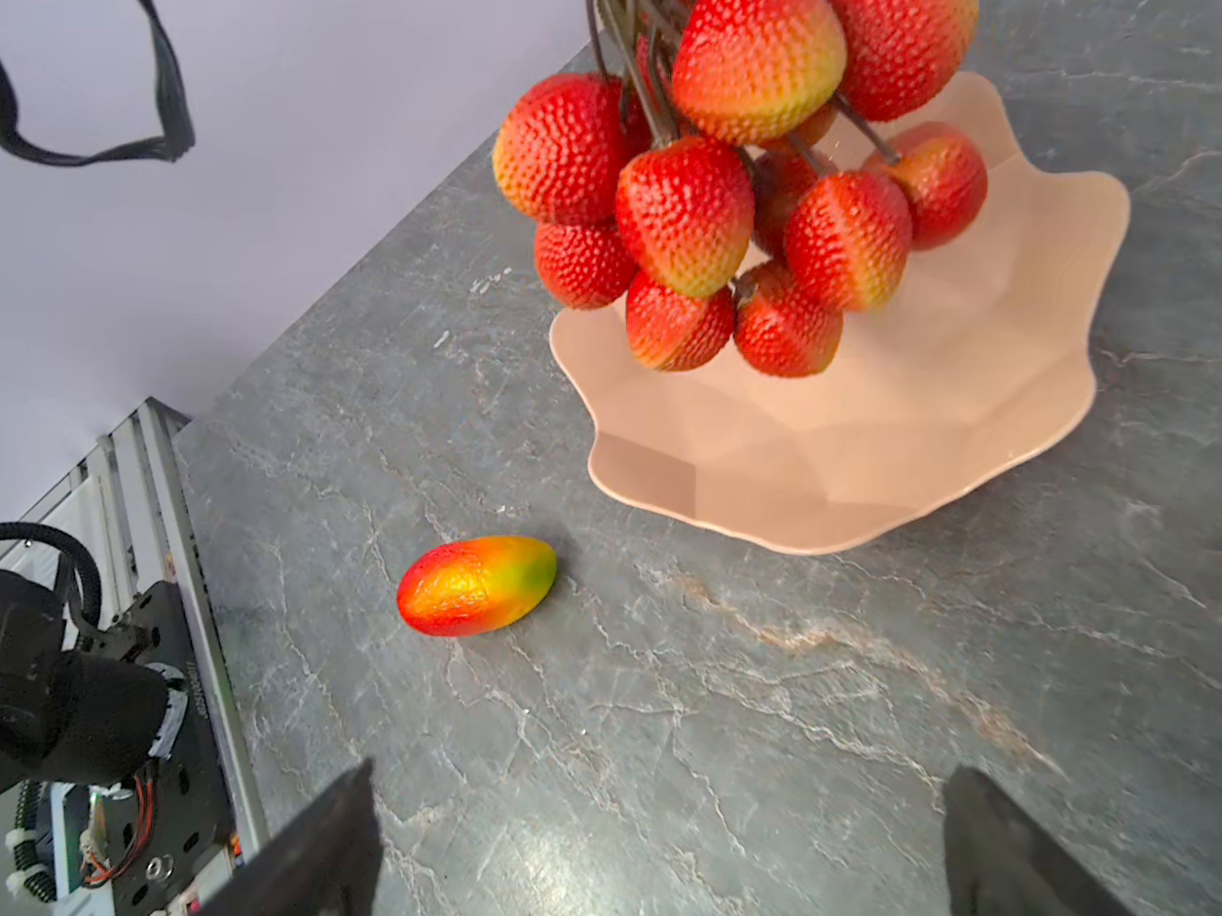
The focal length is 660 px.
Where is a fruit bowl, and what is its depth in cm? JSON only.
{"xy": [956, 384], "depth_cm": 29.9}
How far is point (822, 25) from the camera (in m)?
0.15
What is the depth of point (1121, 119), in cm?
35.6
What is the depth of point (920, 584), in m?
0.28
